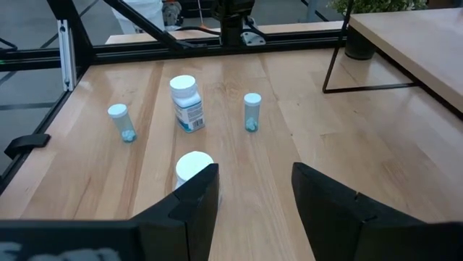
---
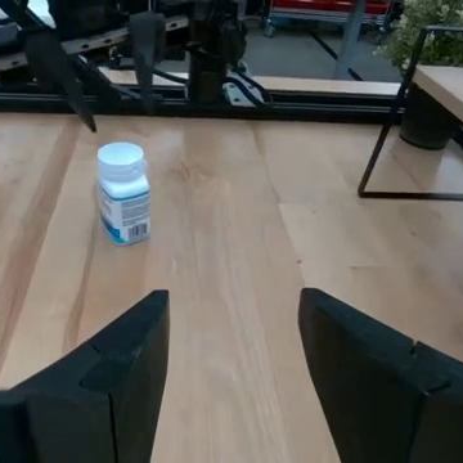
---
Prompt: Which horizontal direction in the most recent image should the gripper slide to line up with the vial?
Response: Left

